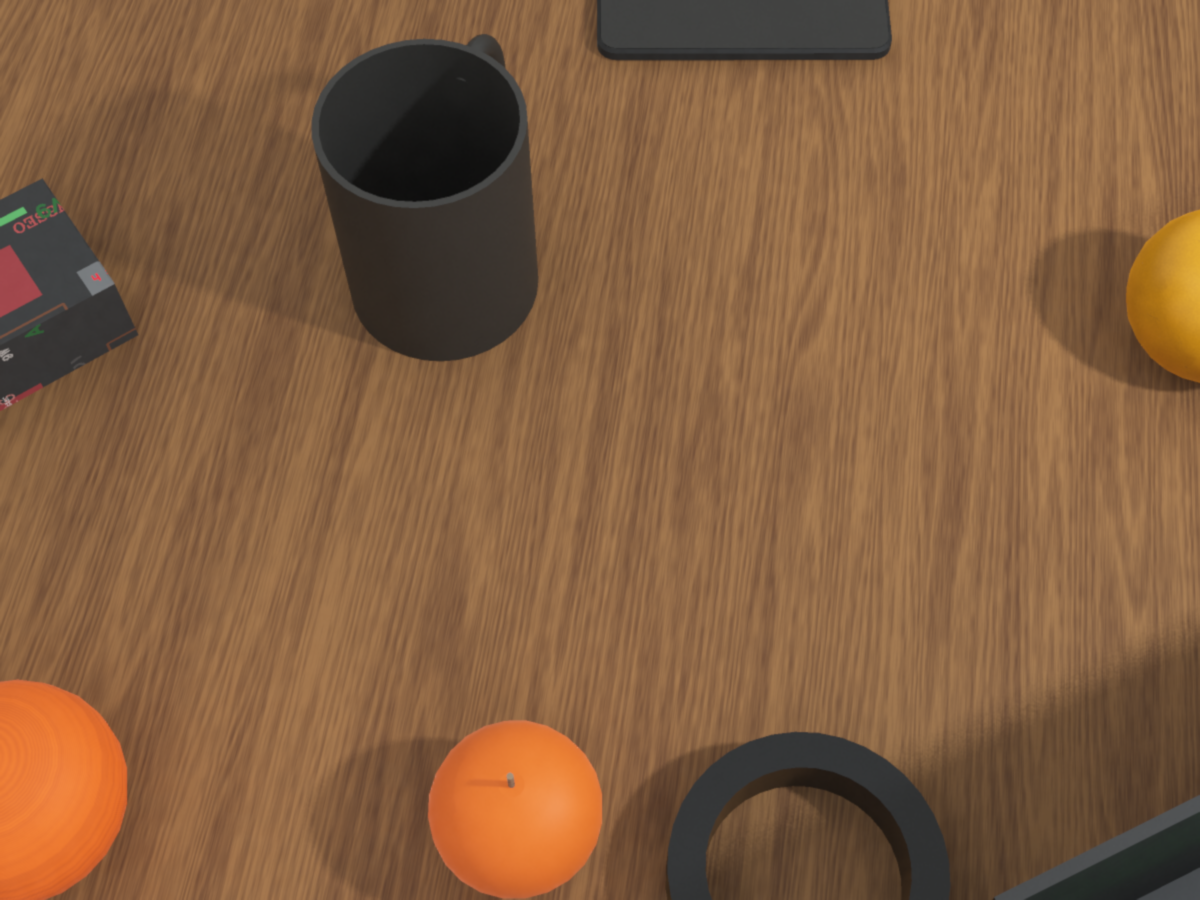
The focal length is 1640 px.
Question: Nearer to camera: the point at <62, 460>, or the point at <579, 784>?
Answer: point at <579, 784>

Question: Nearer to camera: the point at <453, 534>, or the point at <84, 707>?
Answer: point at <84, 707>

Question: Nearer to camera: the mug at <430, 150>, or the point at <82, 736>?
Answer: point at <82, 736>

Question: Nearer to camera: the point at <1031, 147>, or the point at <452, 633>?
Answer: point at <452, 633>

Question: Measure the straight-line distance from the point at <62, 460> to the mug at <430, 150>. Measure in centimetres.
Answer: 21.2

